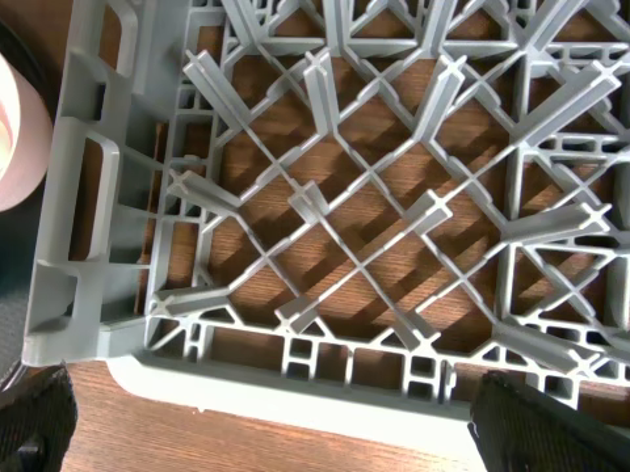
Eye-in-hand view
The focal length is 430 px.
pixel (294, 42) depth from viewpoint - 0.245 metres
pixel (225, 206) z distance from camera - 0.218 metres
depth of pixel (415, 324) - 0.222 metres
pixel (151, 232) distance from viewpoint - 0.242 metres
closer to viewer pixel (181, 228) vs pixel (20, 452) - pixel (20, 452)
